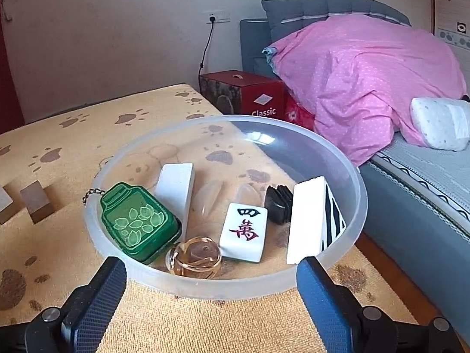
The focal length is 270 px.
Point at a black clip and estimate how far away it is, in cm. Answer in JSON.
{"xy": [276, 202], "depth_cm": 19.9}
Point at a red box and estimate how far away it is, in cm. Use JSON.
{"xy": [246, 91], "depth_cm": 129.5}
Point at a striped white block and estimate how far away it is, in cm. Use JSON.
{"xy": [314, 224], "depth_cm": 16.3}
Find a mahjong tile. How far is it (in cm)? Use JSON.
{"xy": [243, 231], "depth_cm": 17.6}
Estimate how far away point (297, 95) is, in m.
1.290
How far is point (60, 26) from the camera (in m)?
1.216
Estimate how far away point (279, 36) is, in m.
1.485
